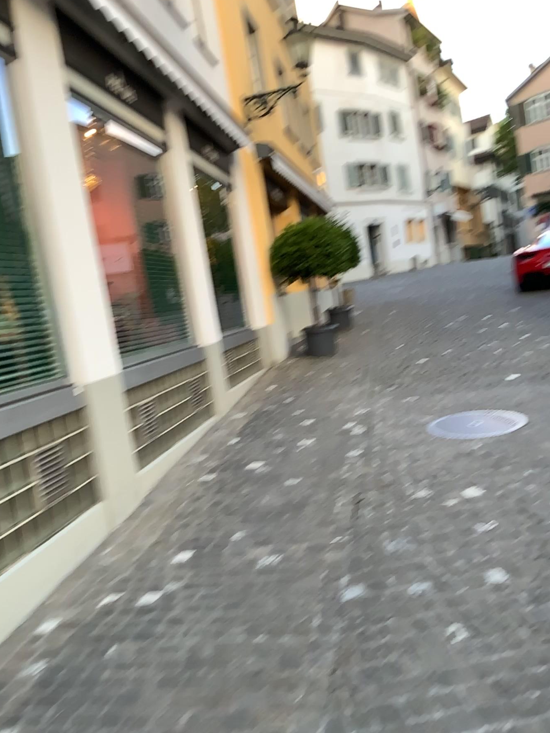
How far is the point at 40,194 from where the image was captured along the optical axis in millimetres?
3892

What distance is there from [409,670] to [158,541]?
6.16 feet

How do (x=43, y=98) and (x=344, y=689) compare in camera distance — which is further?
(x=43, y=98)

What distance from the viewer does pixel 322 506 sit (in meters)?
3.97

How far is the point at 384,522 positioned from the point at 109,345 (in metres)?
2.09

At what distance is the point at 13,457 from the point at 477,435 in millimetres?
3206

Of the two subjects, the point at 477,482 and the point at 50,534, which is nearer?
the point at 50,534

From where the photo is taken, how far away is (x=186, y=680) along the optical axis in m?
2.44

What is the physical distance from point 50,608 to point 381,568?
1.58 meters

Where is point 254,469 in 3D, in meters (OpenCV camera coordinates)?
(-0.15, 0.76, 4.83)

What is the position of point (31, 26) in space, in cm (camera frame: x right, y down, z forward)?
(-148, -207, 396)

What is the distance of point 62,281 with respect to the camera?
156 inches

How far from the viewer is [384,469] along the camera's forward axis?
4.44m

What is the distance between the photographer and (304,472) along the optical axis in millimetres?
4629

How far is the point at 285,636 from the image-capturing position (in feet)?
8.64

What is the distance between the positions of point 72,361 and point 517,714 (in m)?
3.01

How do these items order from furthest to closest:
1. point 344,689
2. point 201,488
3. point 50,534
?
1. point 201,488
2. point 50,534
3. point 344,689

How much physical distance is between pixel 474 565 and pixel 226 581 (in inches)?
45.8

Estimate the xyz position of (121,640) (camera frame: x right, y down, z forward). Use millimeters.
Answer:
(-648, 1154, 2778)

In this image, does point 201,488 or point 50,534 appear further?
point 201,488

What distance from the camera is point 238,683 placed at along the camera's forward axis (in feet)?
7.81

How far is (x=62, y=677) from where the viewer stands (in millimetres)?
2565

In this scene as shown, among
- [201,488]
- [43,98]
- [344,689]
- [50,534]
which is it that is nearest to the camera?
[344,689]
